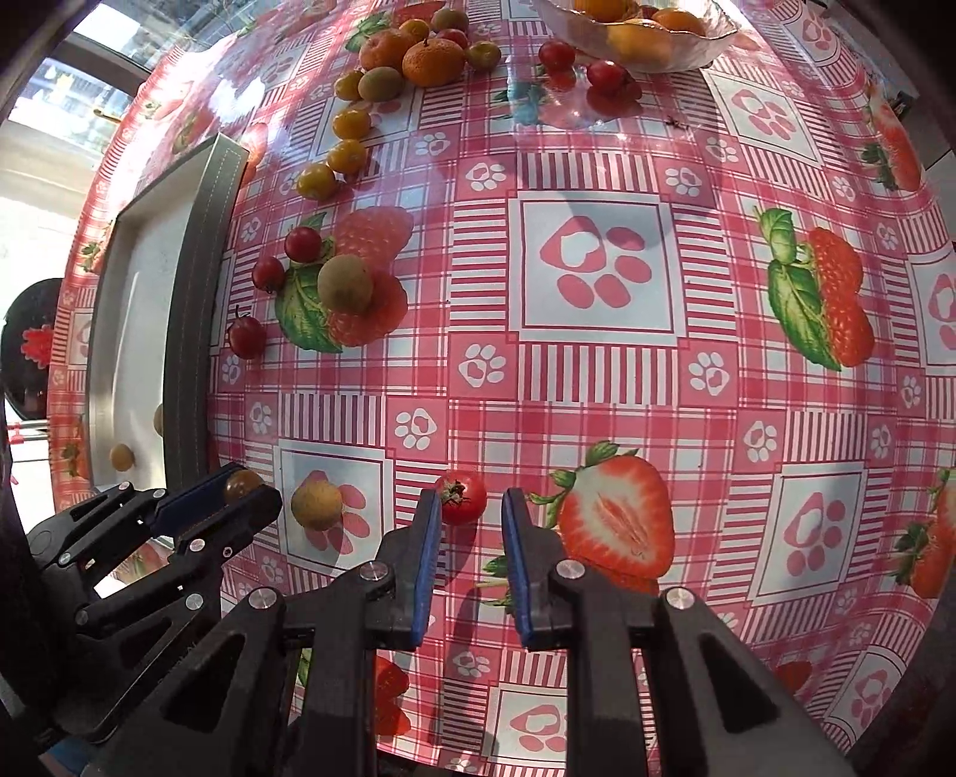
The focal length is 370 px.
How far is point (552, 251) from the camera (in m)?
0.148
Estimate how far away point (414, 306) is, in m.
0.163
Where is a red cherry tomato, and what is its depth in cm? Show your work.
Pixel: (463, 495)
Opposite edges: (456, 470), (468, 522)
Span in the image = sqrt((468 - 456)^2 + (522 - 470)^2) = 53 px
Physical span: about 2.2 cm
Depth = focal length * physical span / span in the image = 370 * 2.2 / 53 = 15.4 cm
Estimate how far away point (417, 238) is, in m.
0.163
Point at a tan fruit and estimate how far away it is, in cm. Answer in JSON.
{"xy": [316, 500], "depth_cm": 15.8}
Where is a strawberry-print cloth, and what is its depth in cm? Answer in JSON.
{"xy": [602, 271], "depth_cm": 14.3}
